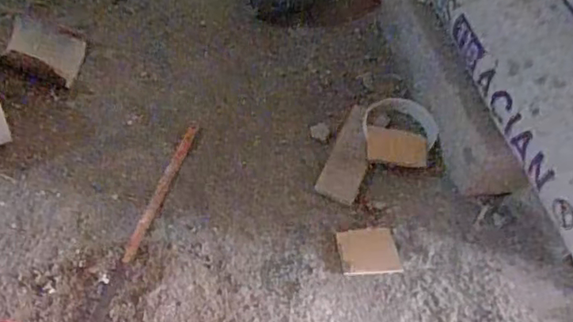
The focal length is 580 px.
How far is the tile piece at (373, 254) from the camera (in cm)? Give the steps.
Edge pixels: (337, 252), (399, 252)
Physical size ≈ 6.6 cm
Size in pixels = 399 - 337 = 62 px
Depth = focal length × physical size / size in pixels = 580 × 6.6 / 62 = 61.7 cm
